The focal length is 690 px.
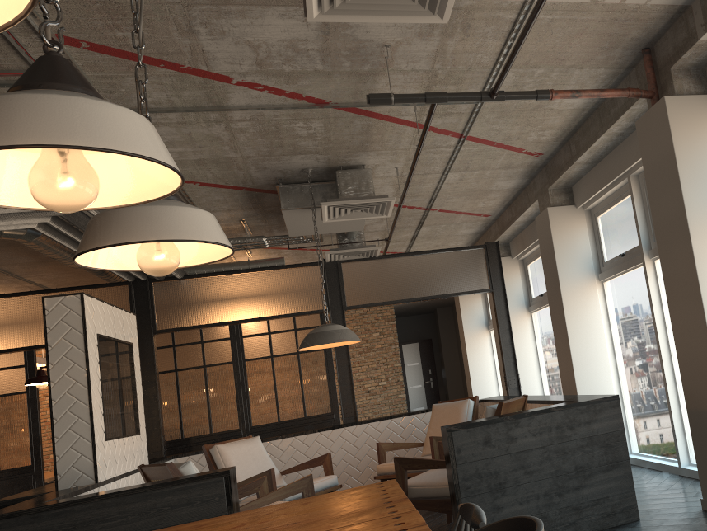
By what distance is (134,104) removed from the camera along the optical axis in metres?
4.89

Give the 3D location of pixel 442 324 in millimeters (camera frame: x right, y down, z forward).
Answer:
(1873, 1269, 14947)

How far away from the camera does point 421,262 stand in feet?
28.5

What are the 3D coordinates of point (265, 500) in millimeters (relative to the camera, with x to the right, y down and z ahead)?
(-523, 1507, 4784)

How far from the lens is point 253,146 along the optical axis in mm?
5749

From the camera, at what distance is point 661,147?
4127mm

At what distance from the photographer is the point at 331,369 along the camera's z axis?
946 cm

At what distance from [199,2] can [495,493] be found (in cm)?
312

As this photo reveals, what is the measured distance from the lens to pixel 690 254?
387 centimetres

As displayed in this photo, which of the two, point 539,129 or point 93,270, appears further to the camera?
point 93,270

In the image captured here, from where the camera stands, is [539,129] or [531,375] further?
[531,375]

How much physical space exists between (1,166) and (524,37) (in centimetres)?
258

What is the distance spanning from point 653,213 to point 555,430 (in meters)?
1.60

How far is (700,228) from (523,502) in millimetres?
2039

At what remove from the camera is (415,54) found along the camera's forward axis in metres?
4.32

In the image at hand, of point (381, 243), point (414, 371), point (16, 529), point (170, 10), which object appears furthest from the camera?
point (414, 371)

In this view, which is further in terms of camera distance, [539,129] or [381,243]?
[381,243]

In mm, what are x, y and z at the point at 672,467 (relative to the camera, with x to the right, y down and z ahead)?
(2625, 1734, 5319)

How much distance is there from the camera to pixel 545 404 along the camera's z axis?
17.1 feet

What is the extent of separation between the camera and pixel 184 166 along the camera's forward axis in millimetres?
6117

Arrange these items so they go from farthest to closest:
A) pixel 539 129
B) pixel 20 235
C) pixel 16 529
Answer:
pixel 20 235 → pixel 539 129 → pixel 16 529

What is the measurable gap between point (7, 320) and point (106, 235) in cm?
720

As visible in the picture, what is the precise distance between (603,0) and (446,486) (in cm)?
334
